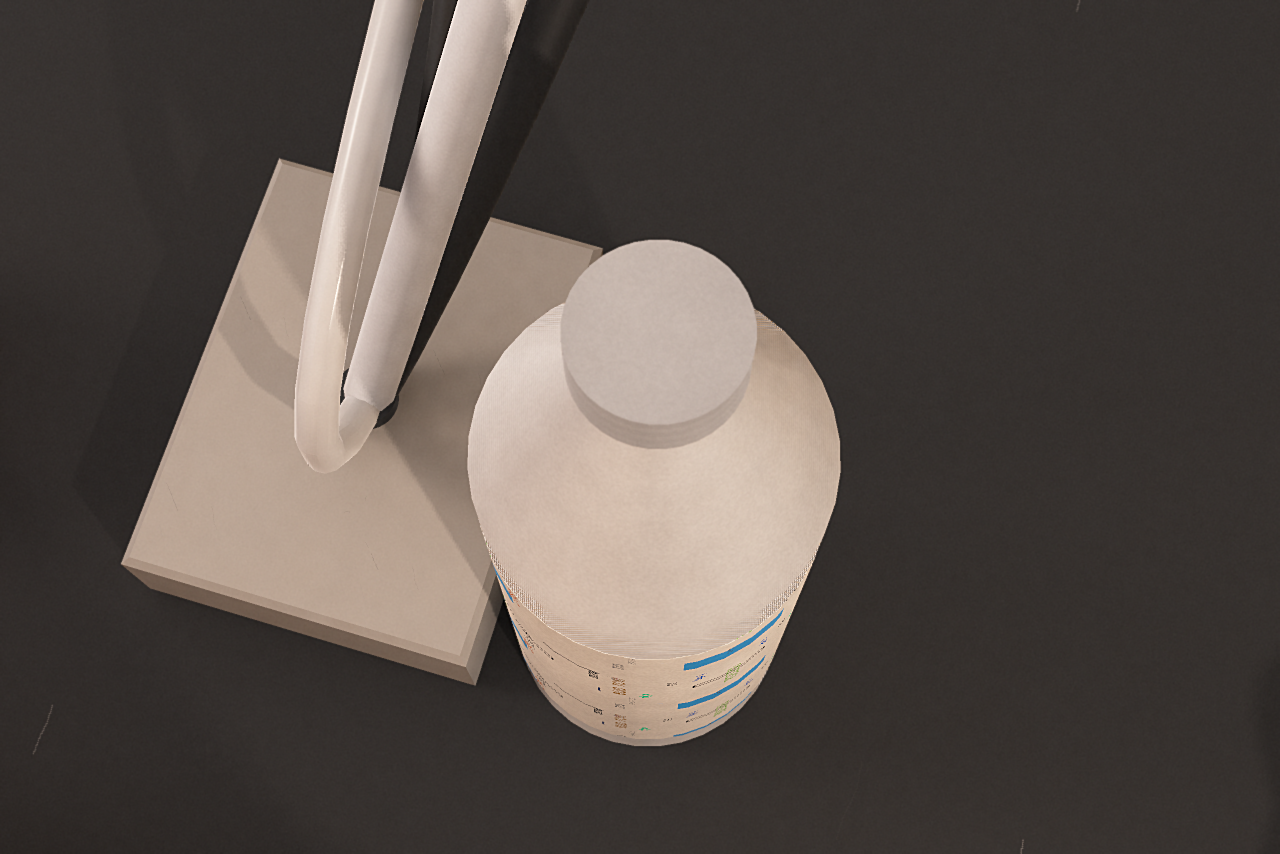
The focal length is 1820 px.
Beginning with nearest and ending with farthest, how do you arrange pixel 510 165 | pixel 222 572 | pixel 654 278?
pixel 654 278
pixel 510 165
pixel 222 572

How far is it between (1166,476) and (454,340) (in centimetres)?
19.8

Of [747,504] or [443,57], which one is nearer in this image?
[747,504]

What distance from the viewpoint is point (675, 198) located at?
1.719 feet

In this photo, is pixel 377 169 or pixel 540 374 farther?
pixel 377 169

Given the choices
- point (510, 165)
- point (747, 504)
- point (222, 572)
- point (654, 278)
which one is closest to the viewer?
point (654, 278)

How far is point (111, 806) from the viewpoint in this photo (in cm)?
47.3

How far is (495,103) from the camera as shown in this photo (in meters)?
0.415

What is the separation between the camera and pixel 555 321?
33.4cm

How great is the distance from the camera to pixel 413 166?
1.308 feet

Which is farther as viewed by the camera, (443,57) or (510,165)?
(510,165)

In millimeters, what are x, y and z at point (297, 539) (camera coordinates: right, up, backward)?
(-86, -28, -460)

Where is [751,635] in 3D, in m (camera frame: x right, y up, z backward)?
(0.022, -0.041, -0.359)

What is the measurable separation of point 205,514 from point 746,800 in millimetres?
157

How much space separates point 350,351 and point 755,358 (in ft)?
0.619

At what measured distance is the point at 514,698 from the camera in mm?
482

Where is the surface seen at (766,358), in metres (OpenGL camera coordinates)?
(0.022, 0.012, -0.319)

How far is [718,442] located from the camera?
11.77 inches

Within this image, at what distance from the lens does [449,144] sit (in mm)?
390

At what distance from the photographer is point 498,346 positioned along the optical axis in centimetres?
47.6

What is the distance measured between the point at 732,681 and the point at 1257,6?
279 mm

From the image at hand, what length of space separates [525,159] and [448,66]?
14.9 cm

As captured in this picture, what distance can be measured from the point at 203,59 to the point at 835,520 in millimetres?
229
